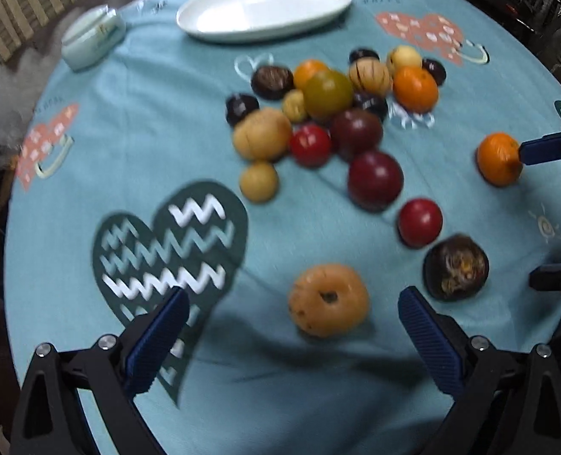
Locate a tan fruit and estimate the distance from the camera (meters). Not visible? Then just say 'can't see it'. (328, 301), 0.131 m
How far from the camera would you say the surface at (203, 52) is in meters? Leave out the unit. 0.255
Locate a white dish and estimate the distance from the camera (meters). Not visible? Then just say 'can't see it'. (264, 7), 0.286 m
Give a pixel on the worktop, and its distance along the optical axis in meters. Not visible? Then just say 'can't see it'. (79, 181), 0.212 m
